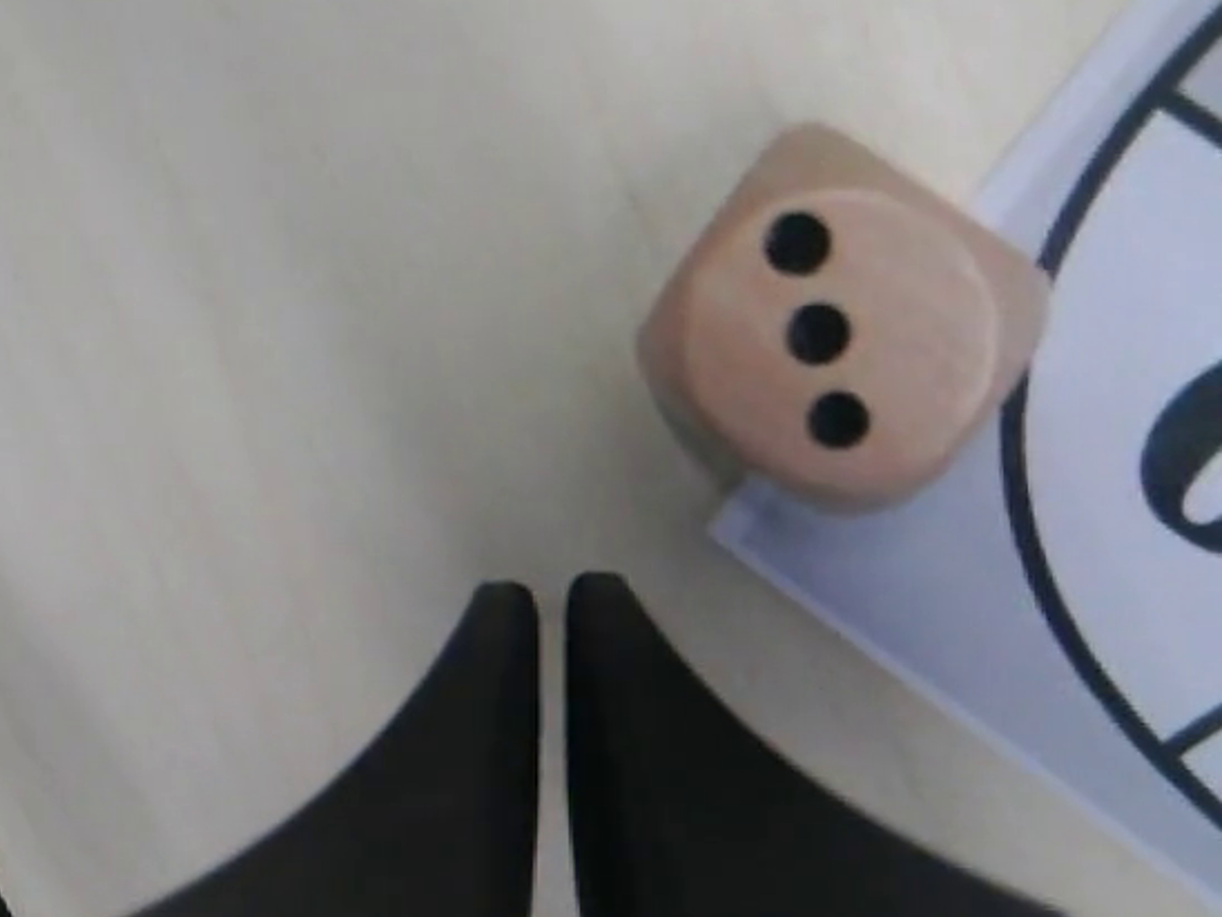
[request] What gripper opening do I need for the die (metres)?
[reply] 0.029
